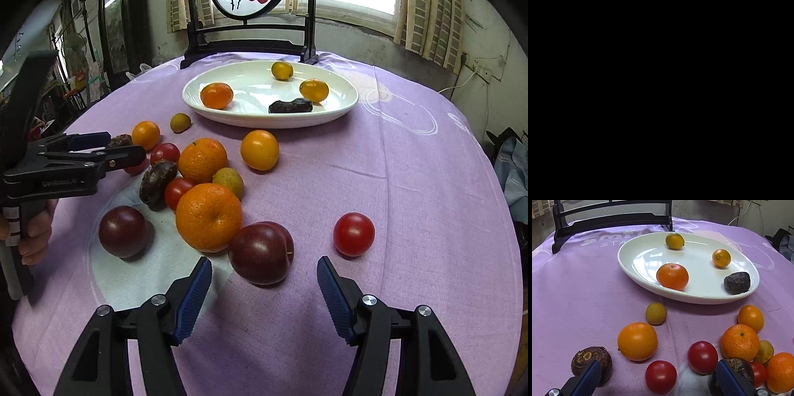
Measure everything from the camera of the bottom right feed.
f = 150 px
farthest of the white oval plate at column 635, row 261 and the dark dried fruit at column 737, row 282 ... the white oval plate
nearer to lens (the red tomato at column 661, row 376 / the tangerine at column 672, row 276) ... the red tomato
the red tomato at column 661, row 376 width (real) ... 2.7 centimetres
